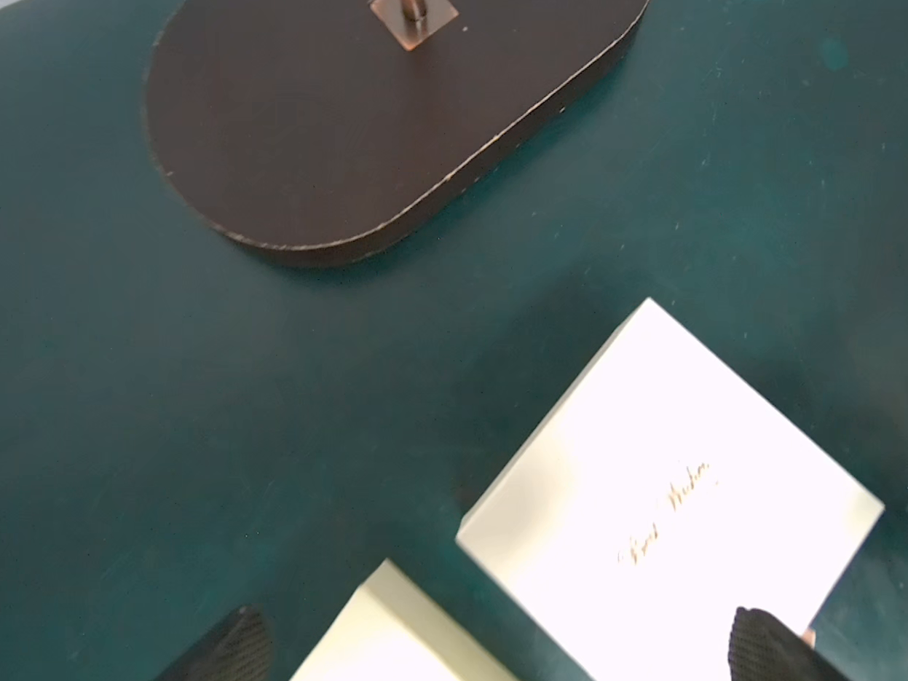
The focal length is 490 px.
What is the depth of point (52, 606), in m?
0.168
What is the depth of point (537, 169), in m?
0.198
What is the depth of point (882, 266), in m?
0.194
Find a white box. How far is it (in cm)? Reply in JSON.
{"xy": [665, 510], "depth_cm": 14.2}
